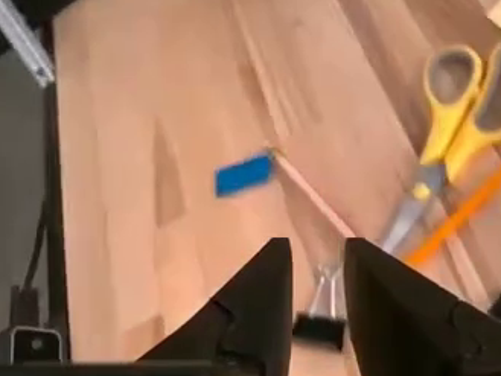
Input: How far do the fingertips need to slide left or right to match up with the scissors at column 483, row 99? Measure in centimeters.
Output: 12.0 to the right
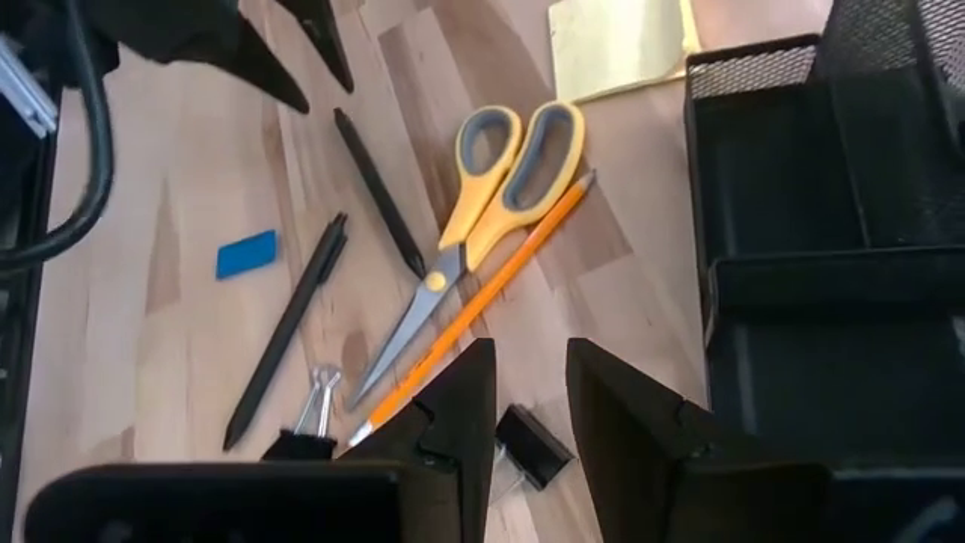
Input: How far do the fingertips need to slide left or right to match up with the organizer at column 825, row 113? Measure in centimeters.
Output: 13.3 to the right
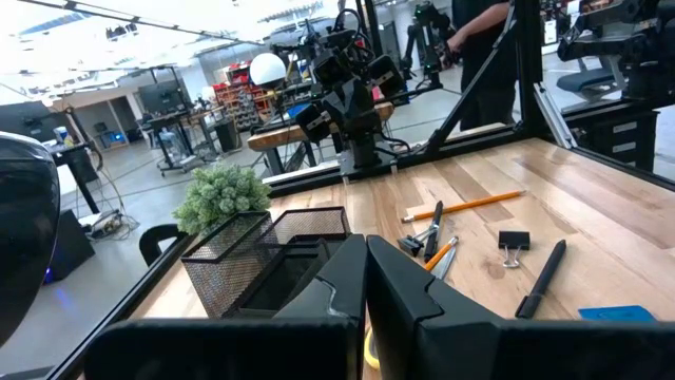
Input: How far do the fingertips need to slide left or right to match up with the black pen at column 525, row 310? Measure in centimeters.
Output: 15.3 to the right
